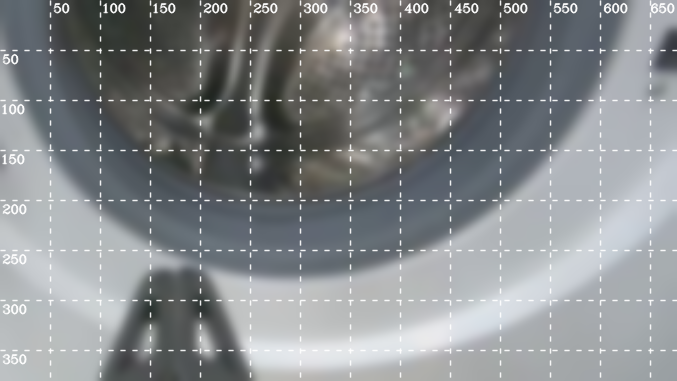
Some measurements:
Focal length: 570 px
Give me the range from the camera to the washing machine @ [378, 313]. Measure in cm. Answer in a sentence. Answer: Its depth is about 45.0 centimetres.
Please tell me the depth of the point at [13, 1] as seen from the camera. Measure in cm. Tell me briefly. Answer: About 32.5 centimetres from the camera.
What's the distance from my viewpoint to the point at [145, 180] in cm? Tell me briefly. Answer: Around 41.7 centimetres.
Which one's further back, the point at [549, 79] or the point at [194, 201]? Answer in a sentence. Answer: The farther one is the point at [194, 201].
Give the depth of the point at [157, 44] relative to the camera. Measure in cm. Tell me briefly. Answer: 43.6 centimetres.
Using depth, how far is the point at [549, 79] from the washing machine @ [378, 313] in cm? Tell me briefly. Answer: Roughly 19.1 centimetres in a straight line.
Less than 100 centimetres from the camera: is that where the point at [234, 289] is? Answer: yes
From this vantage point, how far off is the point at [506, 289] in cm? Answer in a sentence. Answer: The camera is 44.6 centimetres from the point at [506, 289].
